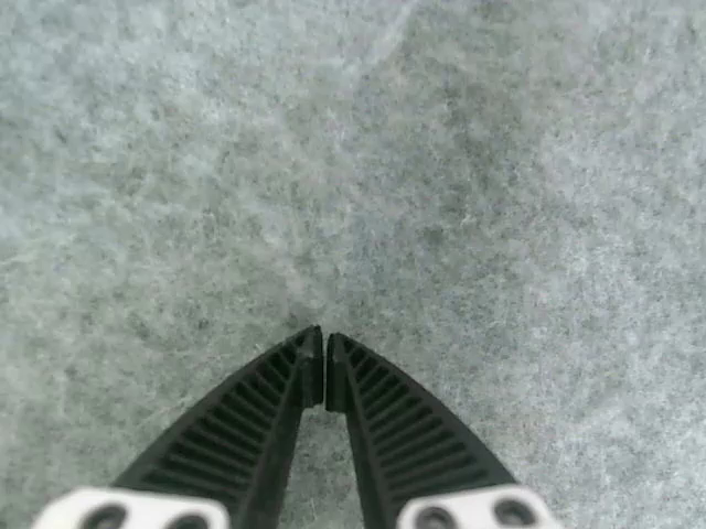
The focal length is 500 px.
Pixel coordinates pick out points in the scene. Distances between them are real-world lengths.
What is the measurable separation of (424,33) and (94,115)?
8.8 cm

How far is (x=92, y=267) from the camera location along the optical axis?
0.12m

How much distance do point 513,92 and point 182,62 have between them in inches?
3.59

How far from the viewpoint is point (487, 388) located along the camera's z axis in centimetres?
14.2

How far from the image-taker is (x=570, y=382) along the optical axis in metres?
0.15

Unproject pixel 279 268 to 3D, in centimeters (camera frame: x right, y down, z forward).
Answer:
(-1.7, 0.3, 12.9)

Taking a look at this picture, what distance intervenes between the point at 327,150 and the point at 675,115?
0.11m

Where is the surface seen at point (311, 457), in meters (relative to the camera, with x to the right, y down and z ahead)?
(-0.009, 0.051, 0.128)

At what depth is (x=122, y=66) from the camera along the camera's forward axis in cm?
12.2

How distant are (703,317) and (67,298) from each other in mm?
184

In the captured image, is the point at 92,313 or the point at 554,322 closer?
the point at 92,313

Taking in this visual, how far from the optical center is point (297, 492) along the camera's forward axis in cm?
12.7

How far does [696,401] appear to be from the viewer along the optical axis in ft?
0.52

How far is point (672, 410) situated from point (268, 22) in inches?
6.47

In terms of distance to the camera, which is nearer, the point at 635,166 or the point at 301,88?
the point at 301,88

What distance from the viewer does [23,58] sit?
0.12m

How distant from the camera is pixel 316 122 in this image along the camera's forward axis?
0.13 m

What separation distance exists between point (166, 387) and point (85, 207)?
1.85 inches

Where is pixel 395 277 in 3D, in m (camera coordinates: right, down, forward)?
(0.013, 0.005, 0.136)

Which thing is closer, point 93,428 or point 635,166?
point 93,428

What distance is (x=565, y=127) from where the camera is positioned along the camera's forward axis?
0.15 meters
